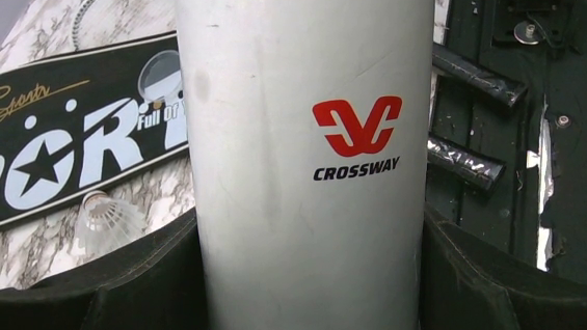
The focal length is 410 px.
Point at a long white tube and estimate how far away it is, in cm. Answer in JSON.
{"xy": [305, 26], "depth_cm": 7.4}
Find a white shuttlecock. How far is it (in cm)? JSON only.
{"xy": [109, 223], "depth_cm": 41.5}
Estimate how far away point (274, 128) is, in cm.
8.0
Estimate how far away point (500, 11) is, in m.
0.407
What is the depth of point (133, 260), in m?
0.088
